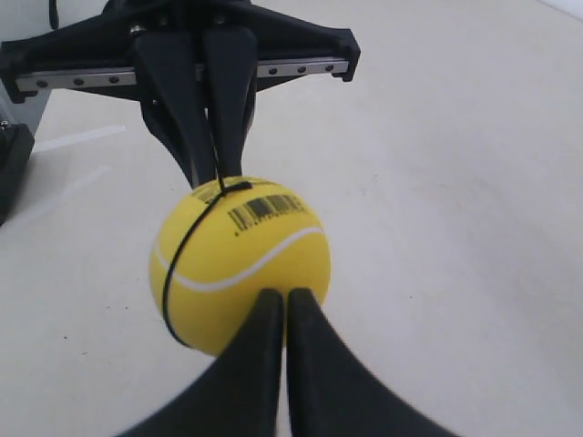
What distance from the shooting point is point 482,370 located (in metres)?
0.263

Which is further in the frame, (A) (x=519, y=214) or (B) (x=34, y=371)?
(A) (x=519, y=214)

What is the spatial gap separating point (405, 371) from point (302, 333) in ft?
0.664

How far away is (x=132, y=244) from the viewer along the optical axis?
370 millimetres

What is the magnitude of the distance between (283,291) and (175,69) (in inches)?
3.85

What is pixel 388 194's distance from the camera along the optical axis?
391 mm

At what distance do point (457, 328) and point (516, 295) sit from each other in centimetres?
5.0

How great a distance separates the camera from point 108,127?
0.523 metres

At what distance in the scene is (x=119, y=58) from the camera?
18.6 cm

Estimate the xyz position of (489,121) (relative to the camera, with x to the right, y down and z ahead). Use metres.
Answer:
(0.205, -0.082, 0.466)

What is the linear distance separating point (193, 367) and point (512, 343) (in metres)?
0.196

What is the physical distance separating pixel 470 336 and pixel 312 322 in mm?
222

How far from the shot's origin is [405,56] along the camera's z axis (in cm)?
60.2

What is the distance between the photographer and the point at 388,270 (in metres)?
0.326

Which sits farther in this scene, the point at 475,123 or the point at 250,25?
the point at 475,123

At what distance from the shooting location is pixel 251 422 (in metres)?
0.061

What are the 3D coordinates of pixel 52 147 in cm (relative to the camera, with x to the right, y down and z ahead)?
(-26.2, -5.8, 49.9)

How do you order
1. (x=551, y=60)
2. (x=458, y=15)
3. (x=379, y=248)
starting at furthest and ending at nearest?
(x=458, y=15) > (x=551, y=60) > (x=379, y=248)

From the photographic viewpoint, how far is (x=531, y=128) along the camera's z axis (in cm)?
44.9

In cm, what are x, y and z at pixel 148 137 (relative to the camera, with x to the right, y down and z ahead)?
(-15.7, -6.9, 49.8)

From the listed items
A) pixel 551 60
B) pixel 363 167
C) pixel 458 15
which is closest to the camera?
pixel 363 167

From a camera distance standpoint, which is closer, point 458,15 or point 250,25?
point 250,25

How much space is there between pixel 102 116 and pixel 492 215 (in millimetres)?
444
